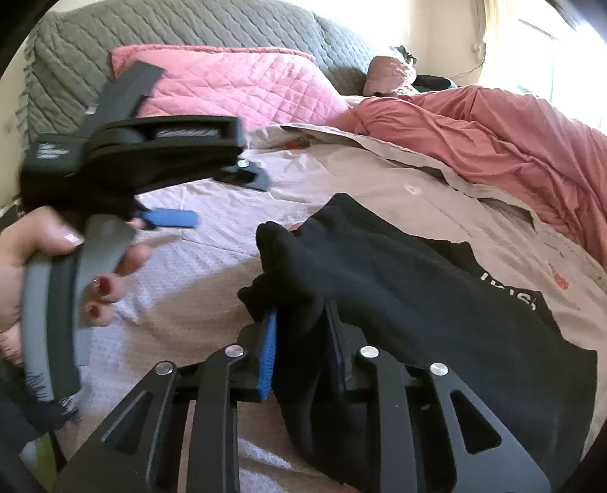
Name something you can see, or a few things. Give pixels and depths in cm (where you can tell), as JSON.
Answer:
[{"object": "small black garment", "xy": [397, 273], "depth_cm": 17.5}, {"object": "grey quilted headboard", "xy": [189, 30]}, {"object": "bunched salmon blanket", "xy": [492, 125]}, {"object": "pale bed sheet", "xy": [213, 303], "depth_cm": 16.7}, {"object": "pink quilted pillow", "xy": [235, 83], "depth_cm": 46.7}]

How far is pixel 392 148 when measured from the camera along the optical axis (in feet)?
1.419

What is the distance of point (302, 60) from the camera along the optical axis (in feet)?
1.962

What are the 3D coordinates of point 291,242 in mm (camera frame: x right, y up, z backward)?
(-7, 5, -145)

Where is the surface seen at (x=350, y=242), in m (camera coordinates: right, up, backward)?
(0.044, 0.006, -0.206)

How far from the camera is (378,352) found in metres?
0.076

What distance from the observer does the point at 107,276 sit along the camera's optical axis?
0.097m

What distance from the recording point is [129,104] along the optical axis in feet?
0.298

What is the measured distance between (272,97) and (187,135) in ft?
1.845

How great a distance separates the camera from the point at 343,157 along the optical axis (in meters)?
0.417

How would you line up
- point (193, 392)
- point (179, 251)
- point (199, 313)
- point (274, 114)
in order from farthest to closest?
point (274, 114), point (179, 251), point (199, 313), point (193, 392)

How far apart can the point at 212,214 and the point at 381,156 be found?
1.155ft

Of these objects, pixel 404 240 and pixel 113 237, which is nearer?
pixel 113 237

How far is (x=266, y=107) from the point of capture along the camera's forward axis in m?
0.515

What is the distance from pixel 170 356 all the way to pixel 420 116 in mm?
655

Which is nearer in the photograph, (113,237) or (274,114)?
(113,237)

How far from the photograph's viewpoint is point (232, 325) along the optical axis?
6.11 inches

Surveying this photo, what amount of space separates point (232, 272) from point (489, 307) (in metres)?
0.228
